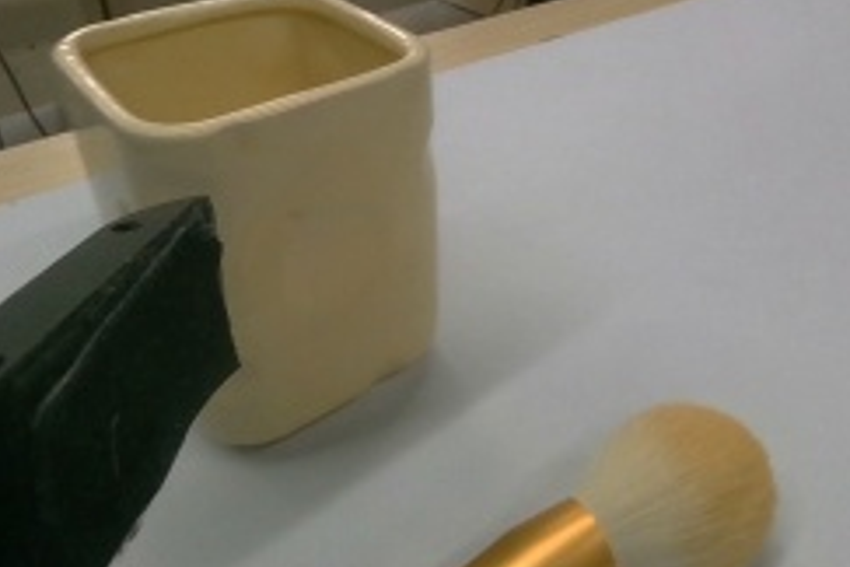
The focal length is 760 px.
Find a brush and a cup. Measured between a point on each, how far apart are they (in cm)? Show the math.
Brush: pixel (659, 530), depth ≈ 17.4 cm
Cup: pixel (292, 64), depth ≈ 25.2 cm
Difference across the image ≈ 15.8 cm
Depth difference = 25.2 − 17.4 = 7.8 cm
Straight-line distance = √(difference across the image² + depth difference²) = √(15.8² + 7.8²) = 17.6 cm
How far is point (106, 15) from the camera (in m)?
1.353
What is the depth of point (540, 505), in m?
0.210
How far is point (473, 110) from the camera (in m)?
0.413
